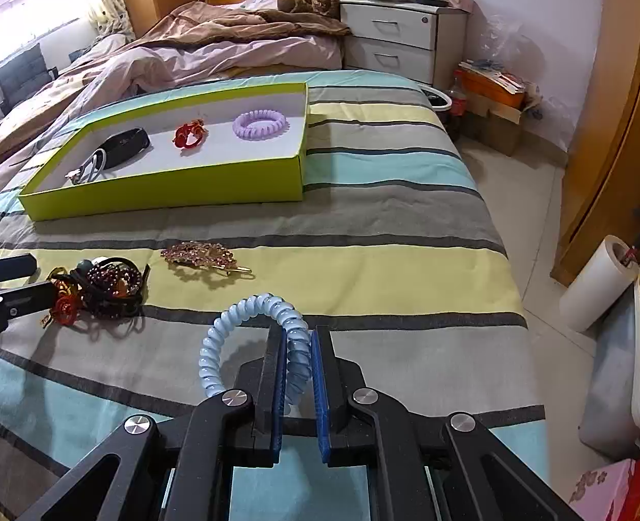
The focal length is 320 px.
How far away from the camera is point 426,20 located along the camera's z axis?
794 mm

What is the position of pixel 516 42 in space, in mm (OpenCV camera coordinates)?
(877, -928, 917)

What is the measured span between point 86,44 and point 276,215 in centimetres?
309.6

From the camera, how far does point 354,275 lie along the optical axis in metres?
0.168

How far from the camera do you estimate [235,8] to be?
1369 millimetres

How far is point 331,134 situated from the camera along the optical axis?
264mm

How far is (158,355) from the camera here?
13.9 cm

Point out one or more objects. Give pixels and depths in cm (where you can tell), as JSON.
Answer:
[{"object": "box", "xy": [165, 190], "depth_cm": 19.5}, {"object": "blue coil", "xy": [257, 323]}]

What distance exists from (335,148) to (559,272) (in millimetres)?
885

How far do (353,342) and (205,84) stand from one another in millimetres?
417

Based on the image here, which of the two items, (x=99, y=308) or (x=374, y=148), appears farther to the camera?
(x=374, y=148)

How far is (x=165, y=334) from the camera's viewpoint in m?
0.147

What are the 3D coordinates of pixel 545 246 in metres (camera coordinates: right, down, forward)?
(0.748, -0.042, 0.846)

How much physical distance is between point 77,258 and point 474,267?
27.2cm

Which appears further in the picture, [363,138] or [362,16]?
[362,16]

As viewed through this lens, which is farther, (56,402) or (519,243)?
(519,243)

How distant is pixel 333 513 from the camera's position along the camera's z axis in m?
0.094

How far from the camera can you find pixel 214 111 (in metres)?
0.295
